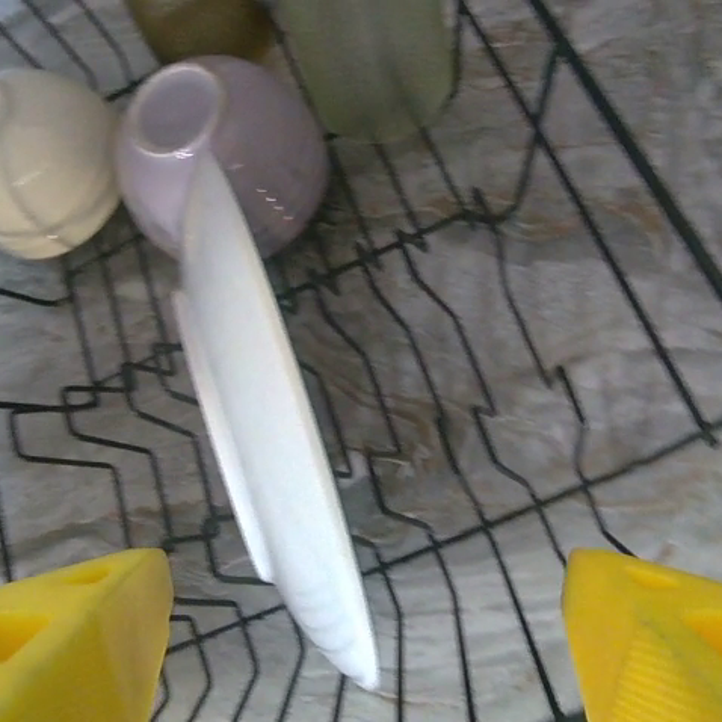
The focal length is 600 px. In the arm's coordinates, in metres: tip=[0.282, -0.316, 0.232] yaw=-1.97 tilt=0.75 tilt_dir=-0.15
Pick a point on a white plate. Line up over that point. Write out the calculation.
White plate: pixel (263, 435)
Spot straight below the gripper: (463, 546)
Gap right in the image ≈ -0.034 m
Gap up in the image ≈ 0.030 m
Image right, in the arm's axes = (cos(yaw), sin(yaw)) = (cos(-1.97), sin(-1.97)) = (-0.389, -0.921)
Image up, in the arm's axes = (-sin(yaw), cos(yaw)) = (0.921, -0.389)
Move = gap right × image right + gap up × image up = -0.034 × (-0.389, -0.921) + 0.030 × (0.921, -0.389) = (0.041, 0.020) m
Goal = tip + move = (0.282, -0.316) + (0.041, 0.020) = (0.323, -0.296) m
Length of the move = √(0.041² + 0.020²) = 0.046 m
Lined up before moving (within 0.02 m)? 0.046 ≥ 0.02, so no
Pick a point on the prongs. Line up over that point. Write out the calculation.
Prongs: pixel (476, 204)
Spot straight below the gripper: (463, 546)
Gap right in the image ≈ 0.015 m
Gap up in the image ≈ 0.182 m
Image right, in the arm's axes = (cos(yaw), sin(yaw)) = (cos(-1.97), sin(-1.97)) = (-0.389, -0.921)
Image up, in the arm's axes = (-sin(yaw), cos(yaw)) = (0.921, -0.389)
Move = gap right × image right + gap up × image up = 0.015 × (-0.389, -0.921) + 0.182 × (0.921, -0.389) = (0.162, -0.085) m
Goal = tip + move = (0.282, -0.316) + (0.162, -0.085) = (0.444, -0.401) m
Length of the move = √(0.162² + (-0.085)²) = 0.183 m
Lined up before moving (within 0.02 m)? 0.183 ≥ 0.02, so no
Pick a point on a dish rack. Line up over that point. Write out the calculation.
Dish rack: pixel (653, 186)
Spot straight below the gripper: (463, 546)
Gap right in the image ≈ 0.075 m
Gap up in the image ≈ 0.117 m
Image right, in the arm's axes = (cos(yaw), sin(yaw)) = (cos(-1.97), sin(-1.97)) = (-0.389, -0.921)
Image up, in the arm's axes = (-sin(yaw), cos(yaw)) = (0.921, -0.389)
Move = gap right × image right + gap up × image up = 0.075 × (-0.389, -0.921) + 0.117 × (0.921, -0.389) = (0.079, -0.115) m
Goal = tip + move = (0.282, -0.316) + (0.079, -0.115) = (0.361, -0.431) m
Length of the move = √(0.079² + (-0.115)²) = 0.140 m
Lined up before moving (within 0.02 m)? 0.140 ≥ 0.02, so no
